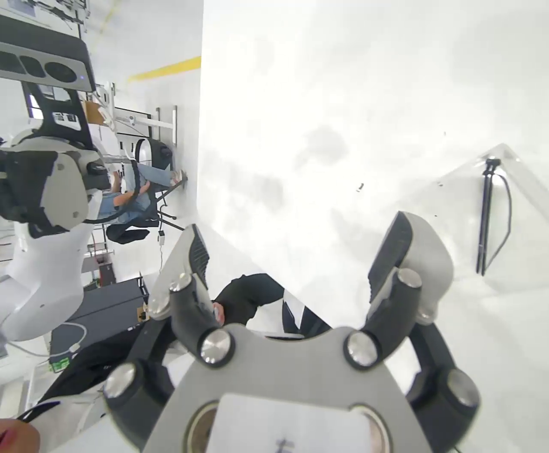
Distance from camera to the point at (122, 20) minus distance to the point at (472, 85): what is it? In centimetres, please.

331.5

Who is nearer to the camera, the point at (376, 216) or the point at (122, 46)?

point at (376, 216)

So which is further, the point at (192, 281) or the white table at pixel (343, 85)?

white table at pixel (343, 85)

Tell me how far into the scene the point at (407, 246) sits, measured from the camera. In centimetres, please.

8.1

What's the distance to the point at (275, 203) from the camera position? In centimetres, please.

33.0

